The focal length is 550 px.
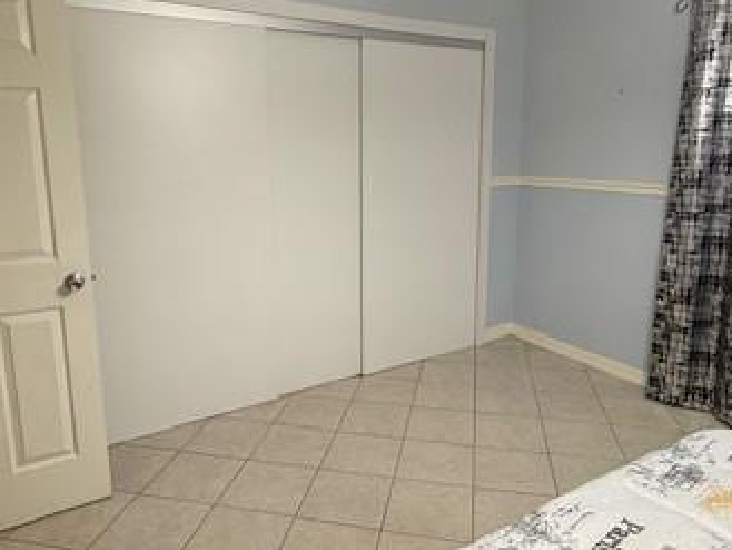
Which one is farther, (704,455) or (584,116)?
(584,116)

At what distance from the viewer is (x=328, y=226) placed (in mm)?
2895

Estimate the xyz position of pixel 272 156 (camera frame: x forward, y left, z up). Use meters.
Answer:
(2.63, 0.46, 0.58)

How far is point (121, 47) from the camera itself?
214 cm

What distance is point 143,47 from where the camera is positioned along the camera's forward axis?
7.15ft

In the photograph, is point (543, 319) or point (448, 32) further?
point (543, 319)

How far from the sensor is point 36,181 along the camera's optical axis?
1.76 metres

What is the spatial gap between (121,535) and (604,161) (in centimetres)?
286

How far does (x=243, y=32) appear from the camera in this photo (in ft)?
7.80

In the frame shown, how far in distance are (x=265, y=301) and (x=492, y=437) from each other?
1.25 metres

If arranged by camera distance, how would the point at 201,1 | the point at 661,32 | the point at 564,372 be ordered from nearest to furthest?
the point at 201,1 → the point at 661,32 → the point at 564,372

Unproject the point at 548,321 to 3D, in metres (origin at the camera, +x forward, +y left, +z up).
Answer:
(3.50, -1.14, -0.28)

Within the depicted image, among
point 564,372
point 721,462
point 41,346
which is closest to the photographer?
point 721,462

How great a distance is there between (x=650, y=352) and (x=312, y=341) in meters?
1.75

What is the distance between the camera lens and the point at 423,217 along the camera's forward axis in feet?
10.5

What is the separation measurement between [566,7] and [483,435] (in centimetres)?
237

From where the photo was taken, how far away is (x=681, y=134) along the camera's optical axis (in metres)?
2.57

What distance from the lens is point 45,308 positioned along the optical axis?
6.08ft

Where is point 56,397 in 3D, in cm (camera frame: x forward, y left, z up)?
(194, 109, -42)

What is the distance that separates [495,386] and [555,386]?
0.32m

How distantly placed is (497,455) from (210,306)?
1.45 meters

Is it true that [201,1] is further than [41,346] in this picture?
Yes

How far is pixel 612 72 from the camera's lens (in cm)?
291
